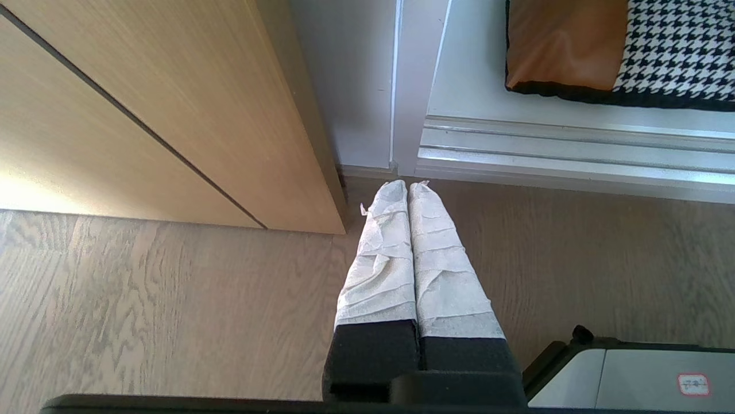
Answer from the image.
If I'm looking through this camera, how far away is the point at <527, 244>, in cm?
70.4 centimeters, roughly.
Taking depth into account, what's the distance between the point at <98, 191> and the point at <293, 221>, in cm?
About 28.9 centimeters apart.
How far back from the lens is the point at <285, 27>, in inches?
The camera is 9.8 inches from the point at <285, 27>.
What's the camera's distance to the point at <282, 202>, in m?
0.529 meters or so.
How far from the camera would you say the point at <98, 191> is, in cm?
The camera is 55.2 centimeters from the point at <98, 191>.
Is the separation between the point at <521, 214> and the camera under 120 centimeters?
Yes.
